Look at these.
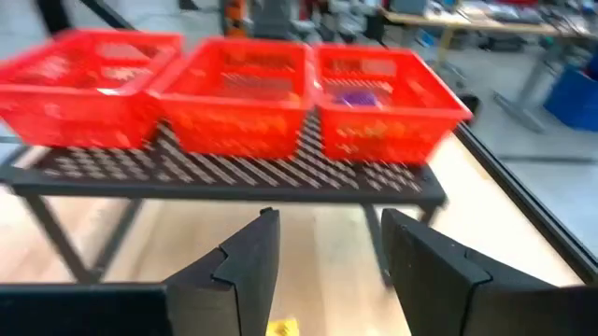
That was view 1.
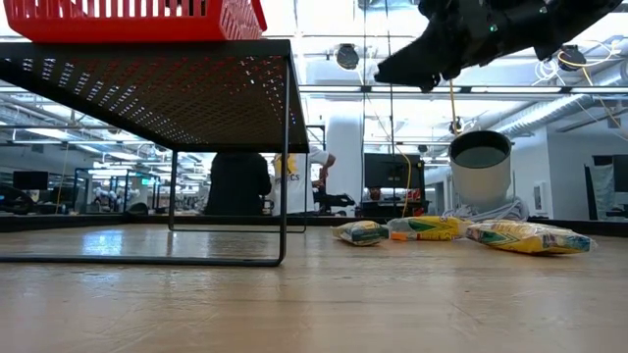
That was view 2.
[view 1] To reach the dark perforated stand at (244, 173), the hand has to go left.
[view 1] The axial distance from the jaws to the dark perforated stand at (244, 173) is 123 mm.
